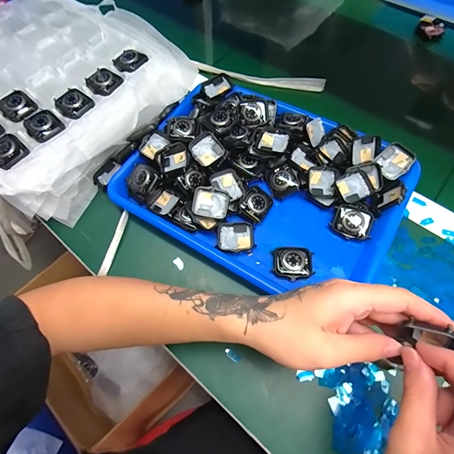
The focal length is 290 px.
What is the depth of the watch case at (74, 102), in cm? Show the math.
Endpoints: (62, 115), (87, 95)
Physical span: about 4.1 cm
Apparent span = sqrt((87 - 62)^2 + (115 - 95)^2) = 32 px
Distance = focal length * physical span / apparent span = 290 * 4.1 / 32 = 37.2 cm
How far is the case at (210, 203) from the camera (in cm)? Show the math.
Endpoints: (192, 203), (229, 203)
Physical span: about 4.5 cm
Apparent span = 229 - 192 = 37 px
Distance = focal length * physical span / apparent span = 290 * 4.5 / 37 = 35.3 cm
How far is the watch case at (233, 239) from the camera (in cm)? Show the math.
Endpoints: (216, 237), (253, 237)
Physical span: about 4.5 cm
Apparent span = 253 - 216 = 37 px
Distance = focal length * physical span / apparent span = 290 * 4.5 / 37 = 35.3 cm
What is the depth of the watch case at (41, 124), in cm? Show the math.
Endpoints: (29, 135), (57, 117)
Physical span: about 4.1 cm
Apparent span = sqrt((57 - 29)^2 + (135 - 117)^2) = 33 px
Distance = focal length * physical span / apparent span = 290 * 4.1 / 33 = 36.0 cm
